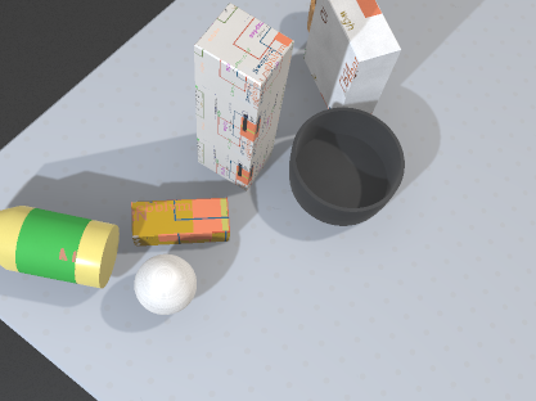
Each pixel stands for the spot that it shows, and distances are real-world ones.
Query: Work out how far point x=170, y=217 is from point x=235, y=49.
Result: Approx. 5 in.
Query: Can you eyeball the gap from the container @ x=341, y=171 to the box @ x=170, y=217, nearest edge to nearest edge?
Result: Approx. 2 in.
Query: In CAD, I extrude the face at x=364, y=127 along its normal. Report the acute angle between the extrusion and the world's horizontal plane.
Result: Approx. 3 degrees.
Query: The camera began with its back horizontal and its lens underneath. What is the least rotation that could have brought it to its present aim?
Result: Approx. 23 degrees.
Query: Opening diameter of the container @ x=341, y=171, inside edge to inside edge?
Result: Approx. 3 in.
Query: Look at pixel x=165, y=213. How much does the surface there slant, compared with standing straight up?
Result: Approx. 90 degrees.
